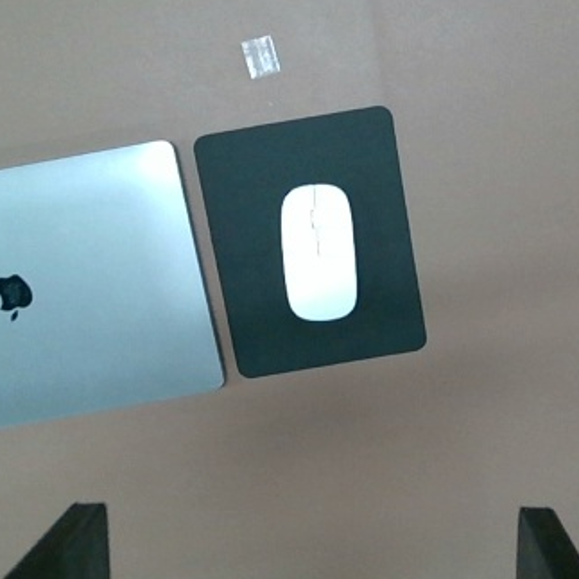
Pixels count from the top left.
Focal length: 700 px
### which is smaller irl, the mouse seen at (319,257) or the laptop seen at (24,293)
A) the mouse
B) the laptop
A)

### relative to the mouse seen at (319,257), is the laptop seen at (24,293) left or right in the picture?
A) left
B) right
A)

